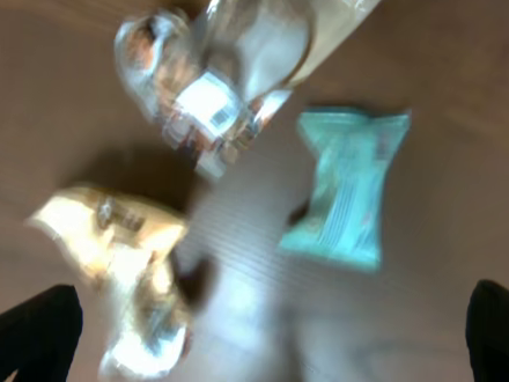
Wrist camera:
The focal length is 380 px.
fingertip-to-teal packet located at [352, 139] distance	22.0 cm
